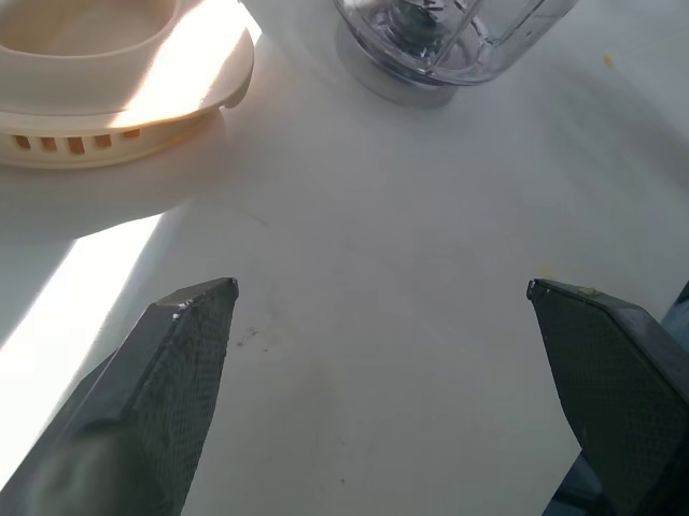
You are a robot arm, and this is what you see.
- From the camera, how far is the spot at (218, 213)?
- around 0.153 m
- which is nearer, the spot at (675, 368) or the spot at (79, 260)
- the spot at (675, 368)
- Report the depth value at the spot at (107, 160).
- around 0.146 m
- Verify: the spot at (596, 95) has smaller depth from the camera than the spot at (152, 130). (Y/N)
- N
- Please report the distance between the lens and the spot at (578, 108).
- around 0.285 m
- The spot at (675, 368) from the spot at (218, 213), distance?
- around 0.136 m
